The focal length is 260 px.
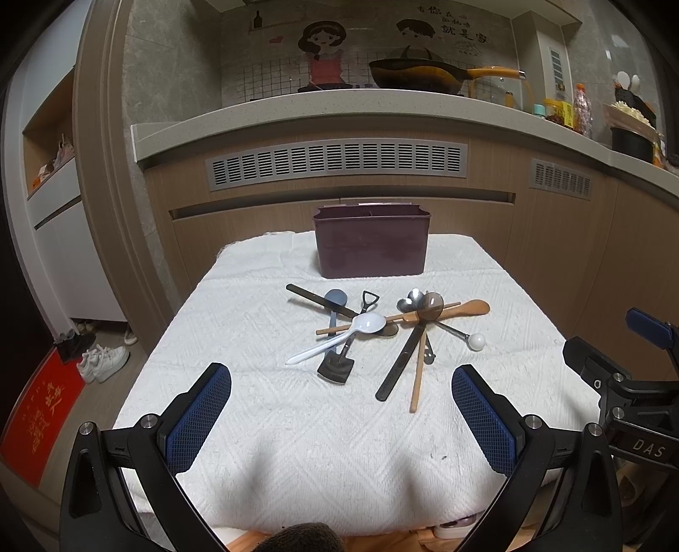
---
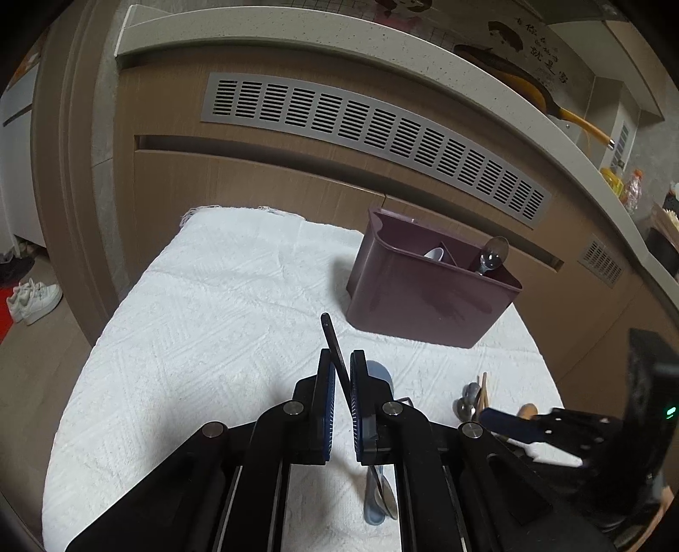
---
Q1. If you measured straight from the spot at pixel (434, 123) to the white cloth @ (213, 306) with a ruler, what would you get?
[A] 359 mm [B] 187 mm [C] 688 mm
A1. [A]

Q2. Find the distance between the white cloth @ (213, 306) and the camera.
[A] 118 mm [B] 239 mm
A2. [B]

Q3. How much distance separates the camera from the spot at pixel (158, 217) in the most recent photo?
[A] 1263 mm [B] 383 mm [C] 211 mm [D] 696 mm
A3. [B]

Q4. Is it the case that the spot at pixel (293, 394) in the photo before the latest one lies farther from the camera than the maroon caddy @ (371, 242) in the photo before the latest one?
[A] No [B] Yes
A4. [A]

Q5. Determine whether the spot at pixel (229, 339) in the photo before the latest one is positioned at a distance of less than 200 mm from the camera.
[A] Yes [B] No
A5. [B]

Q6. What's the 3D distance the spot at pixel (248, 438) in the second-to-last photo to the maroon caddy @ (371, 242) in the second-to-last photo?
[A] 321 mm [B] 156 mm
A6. [A]

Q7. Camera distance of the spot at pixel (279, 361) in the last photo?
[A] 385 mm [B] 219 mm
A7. [B]

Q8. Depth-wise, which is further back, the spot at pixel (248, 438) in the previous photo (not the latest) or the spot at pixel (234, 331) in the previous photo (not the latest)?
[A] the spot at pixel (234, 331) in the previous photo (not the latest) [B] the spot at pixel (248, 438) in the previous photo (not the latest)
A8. [A]

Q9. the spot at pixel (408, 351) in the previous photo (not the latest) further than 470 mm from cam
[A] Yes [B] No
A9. [B]

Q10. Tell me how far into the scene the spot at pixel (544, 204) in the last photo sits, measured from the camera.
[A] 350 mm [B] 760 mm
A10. [A]

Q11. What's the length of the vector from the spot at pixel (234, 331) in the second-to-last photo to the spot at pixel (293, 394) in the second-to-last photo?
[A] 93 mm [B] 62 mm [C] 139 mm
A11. [C]

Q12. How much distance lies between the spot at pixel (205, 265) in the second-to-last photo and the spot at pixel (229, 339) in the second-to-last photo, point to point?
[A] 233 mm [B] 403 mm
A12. [B]

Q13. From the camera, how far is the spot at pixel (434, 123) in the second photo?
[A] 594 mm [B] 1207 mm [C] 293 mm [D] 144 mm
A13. [C]

